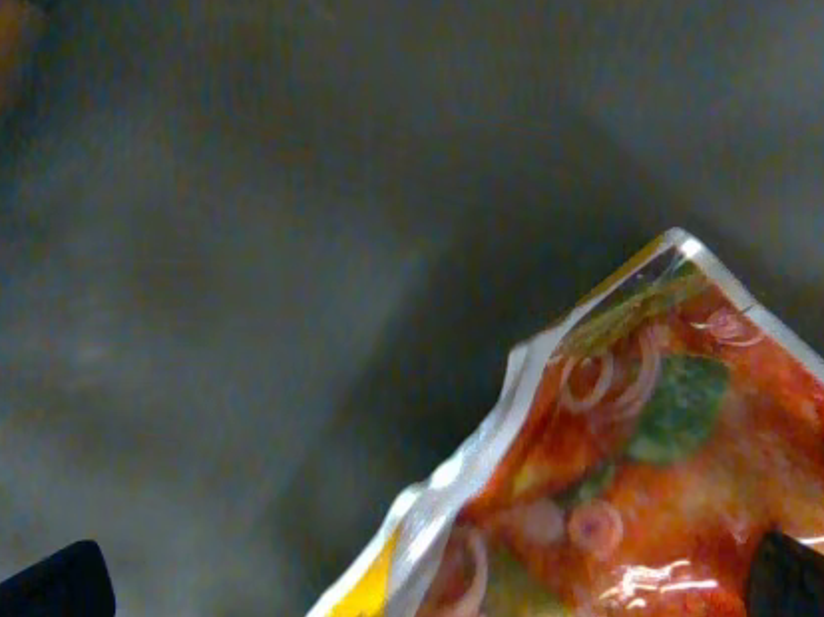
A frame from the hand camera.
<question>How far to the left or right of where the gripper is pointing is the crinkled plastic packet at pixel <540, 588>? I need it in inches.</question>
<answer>Best guess: 0.7 in right.</answer>
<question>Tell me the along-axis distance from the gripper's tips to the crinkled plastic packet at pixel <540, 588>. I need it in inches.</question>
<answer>The crinkled plastic packet at pixel <540, 588>: 0.4 in.</answer>
